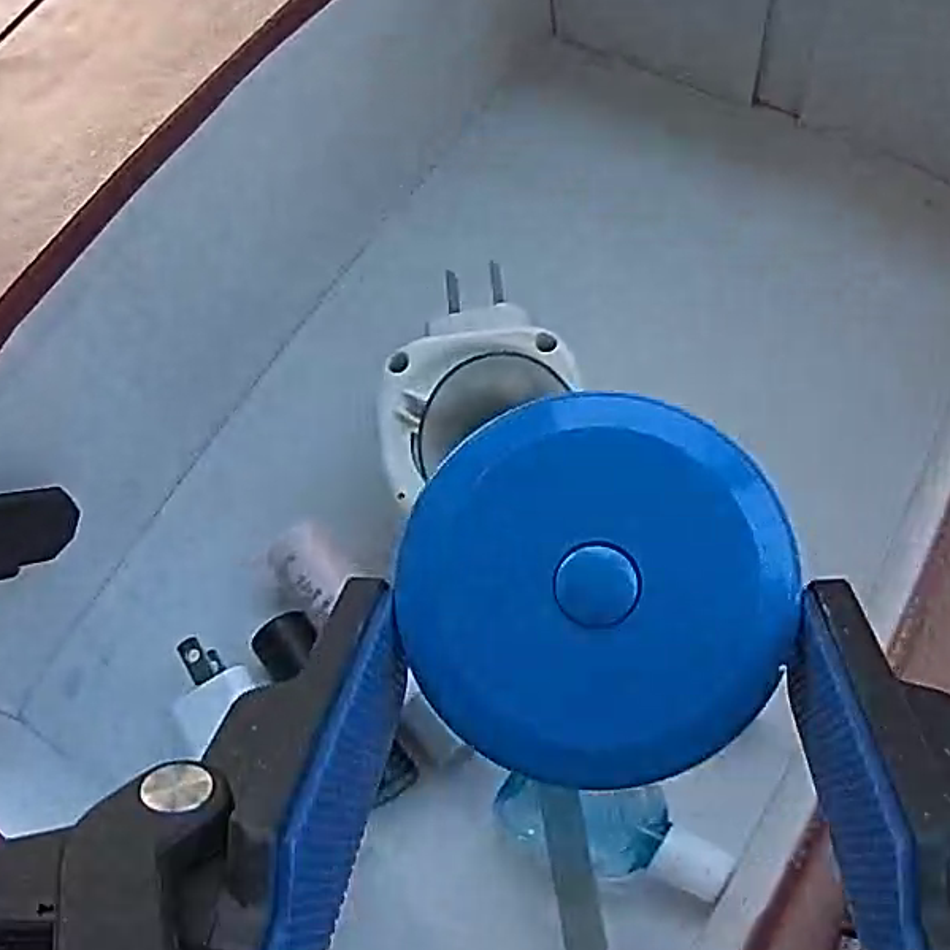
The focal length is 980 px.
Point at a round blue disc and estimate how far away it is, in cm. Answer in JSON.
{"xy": [592, 568], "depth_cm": 11.0}
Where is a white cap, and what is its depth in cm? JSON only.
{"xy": [689, 861], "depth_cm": 20.0}
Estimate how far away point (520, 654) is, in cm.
10.8
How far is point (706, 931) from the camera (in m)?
0.191
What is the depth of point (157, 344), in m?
0.235
